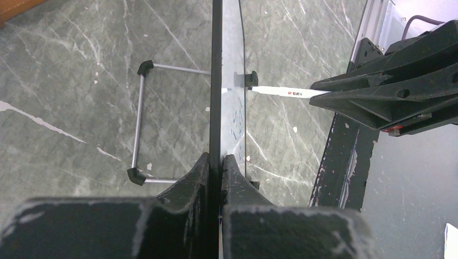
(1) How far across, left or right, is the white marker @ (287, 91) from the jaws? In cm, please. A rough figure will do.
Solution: right: 7 centimeters
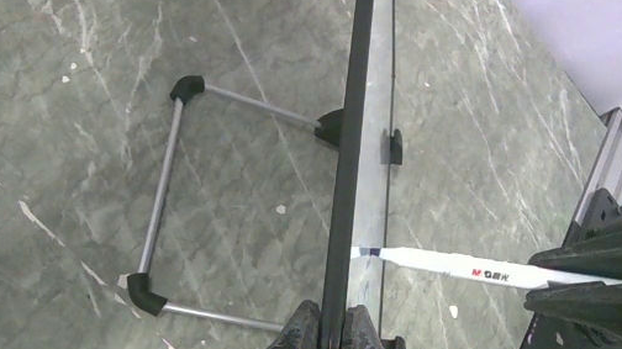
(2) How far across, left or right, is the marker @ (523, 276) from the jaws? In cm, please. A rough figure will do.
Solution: right: 7 centimeters
